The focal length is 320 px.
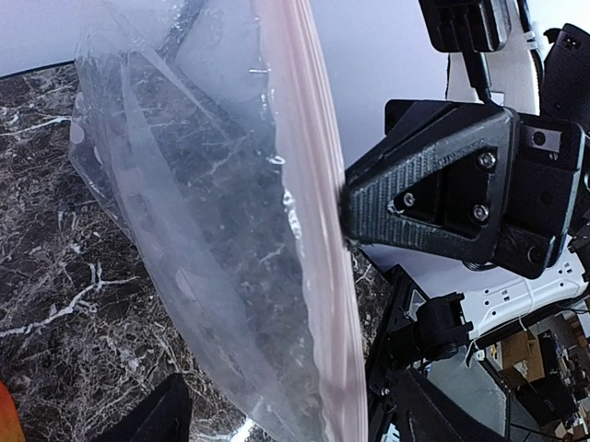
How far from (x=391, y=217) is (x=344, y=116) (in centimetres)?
51.5

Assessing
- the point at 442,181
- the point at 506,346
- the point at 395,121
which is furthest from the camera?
the point at 506,346

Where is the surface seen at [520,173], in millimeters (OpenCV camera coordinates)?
(97, -20, 106)

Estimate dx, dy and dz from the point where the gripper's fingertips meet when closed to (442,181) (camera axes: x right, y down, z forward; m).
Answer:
(0.061, -0.070, 0.024)

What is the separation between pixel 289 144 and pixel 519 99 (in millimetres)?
122

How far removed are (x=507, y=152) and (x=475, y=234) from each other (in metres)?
0.035

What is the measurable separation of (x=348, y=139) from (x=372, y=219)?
0.523 meters

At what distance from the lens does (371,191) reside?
0.088 meters

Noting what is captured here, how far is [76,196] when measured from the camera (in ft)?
1.041

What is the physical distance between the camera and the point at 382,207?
91mm

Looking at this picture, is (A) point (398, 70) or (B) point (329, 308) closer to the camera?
(B) point (329, 308)

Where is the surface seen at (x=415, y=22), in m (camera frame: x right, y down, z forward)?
(0.217, -0.338, 0.430)

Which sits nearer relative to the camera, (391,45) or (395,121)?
(395,121)

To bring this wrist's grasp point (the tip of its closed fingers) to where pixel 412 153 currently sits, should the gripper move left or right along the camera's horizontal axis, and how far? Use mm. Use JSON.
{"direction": "right", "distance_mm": 37}

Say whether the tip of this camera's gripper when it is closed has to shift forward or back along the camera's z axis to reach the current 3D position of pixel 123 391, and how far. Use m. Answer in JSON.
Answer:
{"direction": "forward", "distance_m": 0.148}

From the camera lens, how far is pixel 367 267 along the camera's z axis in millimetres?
581

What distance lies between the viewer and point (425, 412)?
0.219ft

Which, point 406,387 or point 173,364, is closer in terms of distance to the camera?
point 406,387

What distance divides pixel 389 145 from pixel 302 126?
3.7 centimetres

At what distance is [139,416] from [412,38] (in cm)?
58.2

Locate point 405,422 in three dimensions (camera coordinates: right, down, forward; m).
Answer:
(0.032, 0.054, 0.070)

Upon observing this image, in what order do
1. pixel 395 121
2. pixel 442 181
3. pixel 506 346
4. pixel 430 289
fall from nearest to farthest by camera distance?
pixel 442 181
pixel 395 121
pixel 430 289
pixel 506 346

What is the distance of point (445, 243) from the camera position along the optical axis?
0.345ft

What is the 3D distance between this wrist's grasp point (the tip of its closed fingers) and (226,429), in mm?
251

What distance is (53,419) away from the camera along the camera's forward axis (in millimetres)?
184

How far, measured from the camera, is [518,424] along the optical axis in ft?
6.685

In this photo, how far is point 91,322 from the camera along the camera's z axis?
10.19 inches
